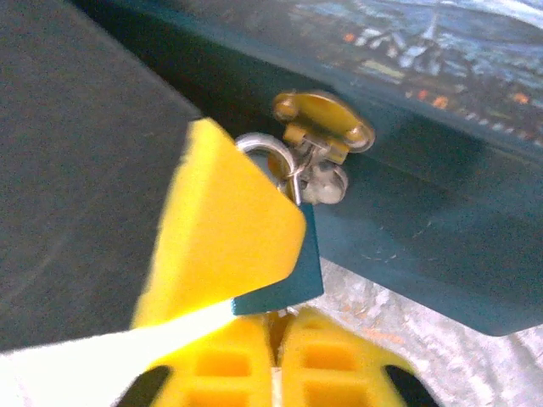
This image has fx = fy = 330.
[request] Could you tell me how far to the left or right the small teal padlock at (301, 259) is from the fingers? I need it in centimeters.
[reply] 0.6 cm to the right
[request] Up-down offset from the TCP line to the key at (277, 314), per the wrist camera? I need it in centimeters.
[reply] 0.8 cm up
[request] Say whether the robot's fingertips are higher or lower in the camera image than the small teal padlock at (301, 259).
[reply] lower
